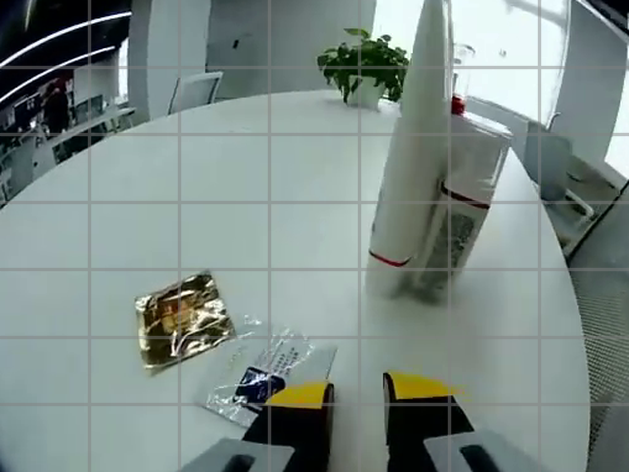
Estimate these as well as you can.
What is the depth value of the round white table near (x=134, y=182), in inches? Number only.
12.4
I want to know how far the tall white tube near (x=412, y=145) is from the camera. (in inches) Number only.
4.2
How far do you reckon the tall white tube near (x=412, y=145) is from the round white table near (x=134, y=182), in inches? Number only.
14.9
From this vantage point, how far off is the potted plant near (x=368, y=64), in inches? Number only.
29.9
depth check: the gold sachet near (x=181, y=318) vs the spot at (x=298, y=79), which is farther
spot at (x=298, y=79)
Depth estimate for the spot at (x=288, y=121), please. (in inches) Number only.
23.0
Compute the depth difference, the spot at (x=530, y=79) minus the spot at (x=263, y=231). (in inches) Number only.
43.7
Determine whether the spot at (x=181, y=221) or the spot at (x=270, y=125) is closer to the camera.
spot at (x=181, y=221)
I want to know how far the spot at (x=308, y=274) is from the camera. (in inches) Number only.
7.1
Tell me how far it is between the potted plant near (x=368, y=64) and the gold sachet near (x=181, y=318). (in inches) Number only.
36.7
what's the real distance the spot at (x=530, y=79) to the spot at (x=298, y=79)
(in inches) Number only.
88.9
